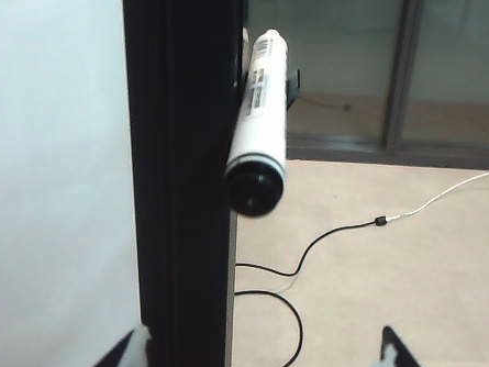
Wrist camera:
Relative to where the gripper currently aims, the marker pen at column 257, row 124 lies 0.3 in left and 0.5 in up.
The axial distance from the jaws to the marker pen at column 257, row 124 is 2.3 in.
